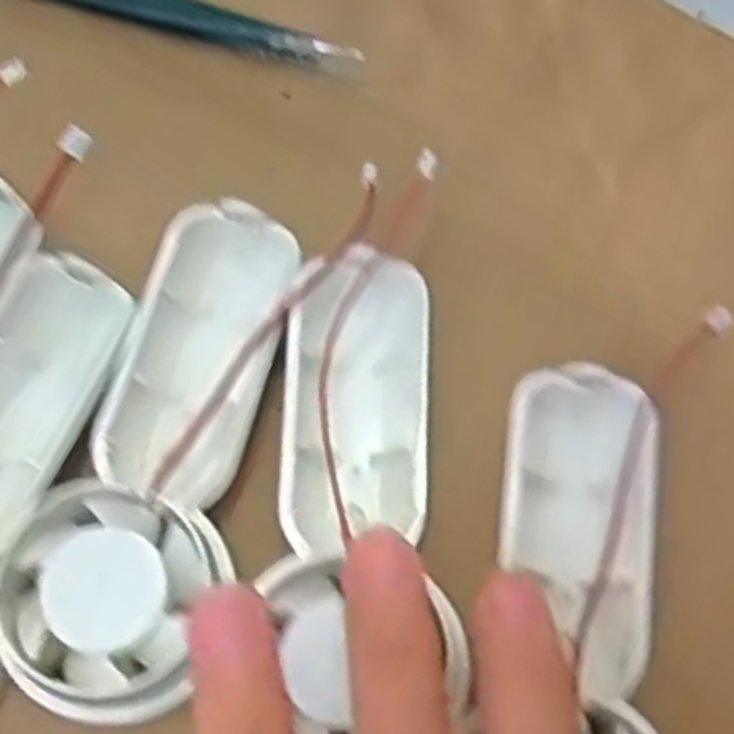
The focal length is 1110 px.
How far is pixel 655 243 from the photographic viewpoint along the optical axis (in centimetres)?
26.5

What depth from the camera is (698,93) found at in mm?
278

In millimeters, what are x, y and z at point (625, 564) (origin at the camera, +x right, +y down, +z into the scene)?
(53, 41, 225)

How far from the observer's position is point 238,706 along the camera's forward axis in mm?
168

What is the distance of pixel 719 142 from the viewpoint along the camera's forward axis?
275mm

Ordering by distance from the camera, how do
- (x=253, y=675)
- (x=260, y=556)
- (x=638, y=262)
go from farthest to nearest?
(x=638, y=262)
(x=260, y=556)
(x=253, y=675)

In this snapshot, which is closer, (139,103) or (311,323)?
(311,323)

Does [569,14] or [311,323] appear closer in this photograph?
[311,323]

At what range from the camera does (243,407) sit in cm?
23.6

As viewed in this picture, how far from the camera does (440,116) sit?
0.905 ft

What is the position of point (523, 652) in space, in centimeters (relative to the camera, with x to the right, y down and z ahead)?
(2.9, 5.2, 19.9)

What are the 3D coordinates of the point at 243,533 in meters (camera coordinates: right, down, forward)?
(-0.026, 0.035, 0.235)

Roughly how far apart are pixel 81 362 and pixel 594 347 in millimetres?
117

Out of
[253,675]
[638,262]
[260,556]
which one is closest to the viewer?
[253,675]

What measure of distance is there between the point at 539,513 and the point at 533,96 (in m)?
0.105

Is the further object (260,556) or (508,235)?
(508,235)

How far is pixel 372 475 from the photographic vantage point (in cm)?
24.1

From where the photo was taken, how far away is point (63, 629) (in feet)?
0.676

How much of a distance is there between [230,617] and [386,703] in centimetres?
3.2

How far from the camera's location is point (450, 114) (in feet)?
0.907

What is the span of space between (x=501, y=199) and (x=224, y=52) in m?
0.078

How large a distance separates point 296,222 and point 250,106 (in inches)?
1.26

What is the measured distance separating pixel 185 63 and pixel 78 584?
0.136 metres
